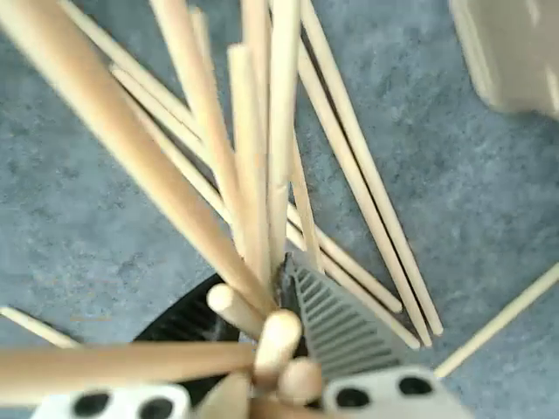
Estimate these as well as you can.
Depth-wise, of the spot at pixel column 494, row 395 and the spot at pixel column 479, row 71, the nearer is the spot at pixel column 479, row 71.
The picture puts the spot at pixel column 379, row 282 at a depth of 17.8 centimetres.
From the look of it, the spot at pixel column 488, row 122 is 14.6 centimetres from the camera.
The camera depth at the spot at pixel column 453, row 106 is 14.3 centimetres.
